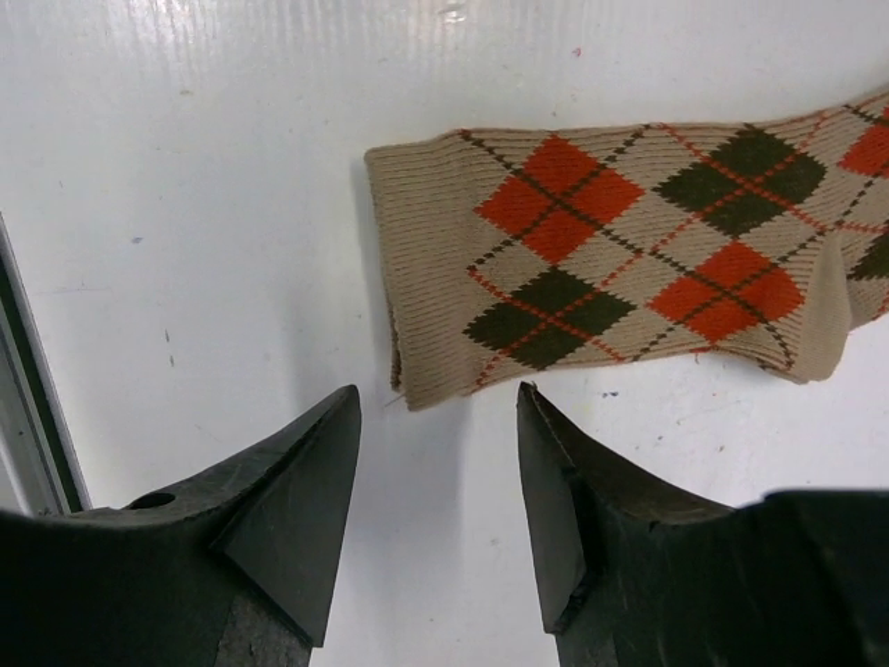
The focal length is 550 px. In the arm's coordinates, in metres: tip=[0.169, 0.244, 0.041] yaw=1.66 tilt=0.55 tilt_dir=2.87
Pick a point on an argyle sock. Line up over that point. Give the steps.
Argyle sock: pixel (603, 246)
Where the gripper would land: (432, 387)
Gap right in the image ~ 0.056 m
Gap up in the image ~ 0.034 m
Image right, in the arm's axes = (cos(yaw), sin(yaw)) = (cos(1.66), sin(1.66)) = (-0.089, 0.996)
Image up, in the arm's axes = (-sin(yaw), cos(yaw)) = (-0.996, -0.089)
Move = gap right * image right + gap up * image up = 0.056 * (-0.089, 0.996) + 0.034 * (-0.996, -0.089) = (-0.039, 0.053) m
Target = tip + move = (0.169, 0.244) + (-0.039, 0.053) = (0.130, 0.297) m
Distance to move = sqrt((-0.039)**2 + 0.053**2) = 0.066 m
Lined up already (within 0.02 m)? 0.066 >= 0.02, so no
